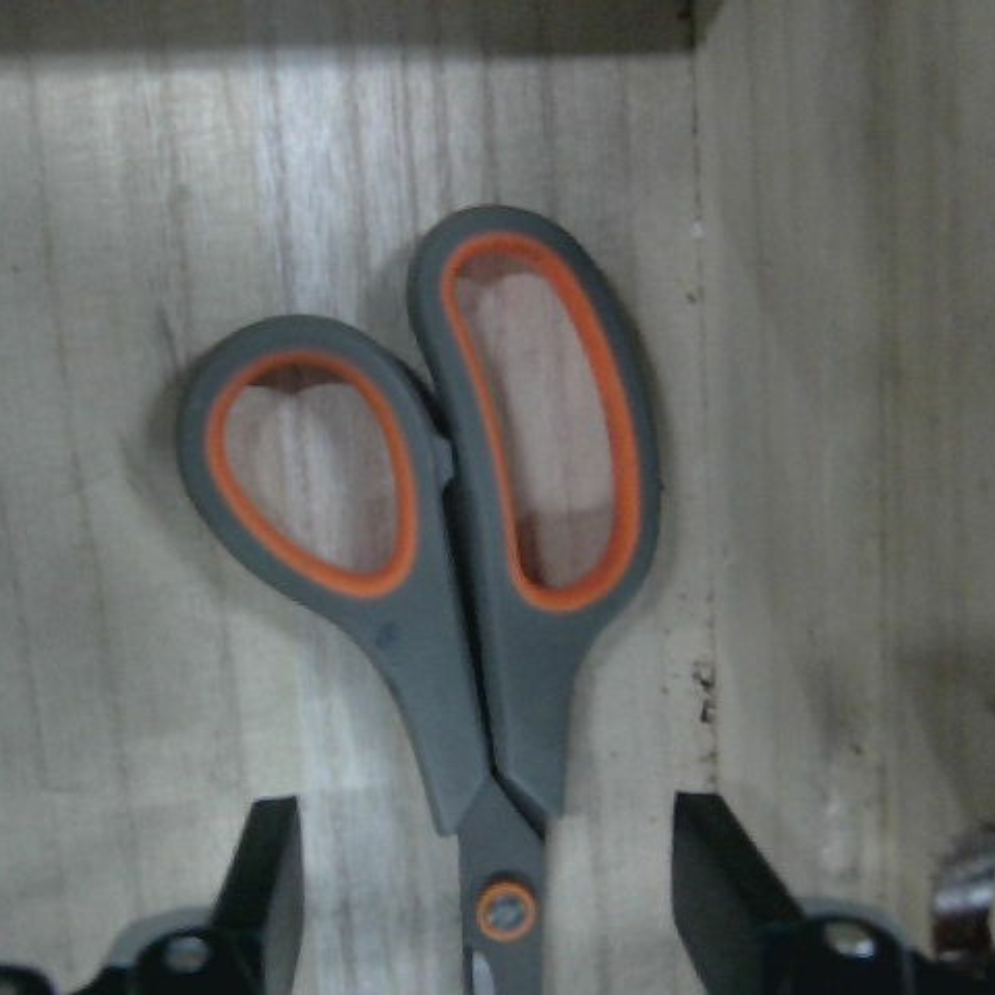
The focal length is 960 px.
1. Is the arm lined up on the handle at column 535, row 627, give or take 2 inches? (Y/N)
Y
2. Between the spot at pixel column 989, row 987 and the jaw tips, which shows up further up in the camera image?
the jaw tips
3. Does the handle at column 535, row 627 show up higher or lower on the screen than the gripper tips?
higher
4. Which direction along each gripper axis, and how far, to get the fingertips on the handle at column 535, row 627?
right 0.3 inches, up 1.4 inches and forward 0.2 inches
